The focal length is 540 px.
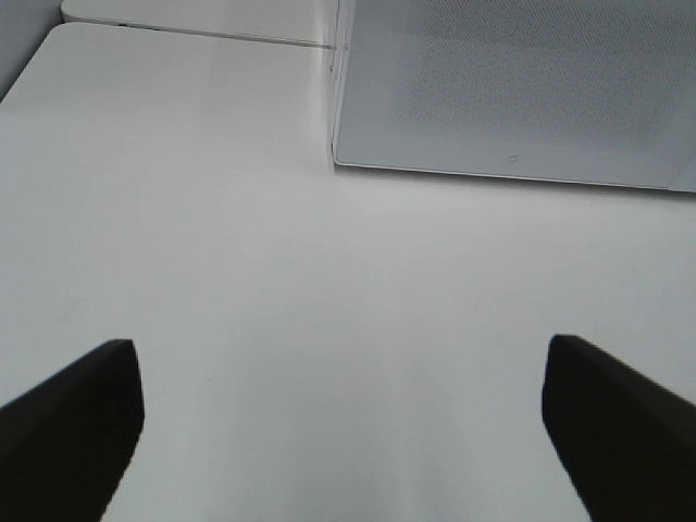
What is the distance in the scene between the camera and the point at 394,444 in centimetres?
36.8

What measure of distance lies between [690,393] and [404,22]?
1.166ft

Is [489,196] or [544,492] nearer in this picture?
[544,492]

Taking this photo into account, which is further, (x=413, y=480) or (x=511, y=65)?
(x=511, y=65)

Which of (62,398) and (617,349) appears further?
(617,349)

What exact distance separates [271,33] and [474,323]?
46.4 cm

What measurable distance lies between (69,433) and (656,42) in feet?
1.591

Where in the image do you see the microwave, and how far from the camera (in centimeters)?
[511, 87], 45.6 centimeters

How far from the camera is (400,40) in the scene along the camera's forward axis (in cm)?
41.9

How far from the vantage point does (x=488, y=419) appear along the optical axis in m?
0.385

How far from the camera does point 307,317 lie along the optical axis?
1.398 feet

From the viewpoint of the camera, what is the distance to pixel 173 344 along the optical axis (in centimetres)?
40.1

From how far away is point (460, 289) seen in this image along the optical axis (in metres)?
0.454

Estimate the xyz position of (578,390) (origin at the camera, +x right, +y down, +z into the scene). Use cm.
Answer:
(4.6, 3.0, 10.7)

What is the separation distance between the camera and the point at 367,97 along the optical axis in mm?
457

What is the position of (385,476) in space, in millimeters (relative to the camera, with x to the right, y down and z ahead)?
(26, 157, 353)

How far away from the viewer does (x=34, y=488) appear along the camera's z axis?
81mm

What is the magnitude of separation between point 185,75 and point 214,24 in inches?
4.60
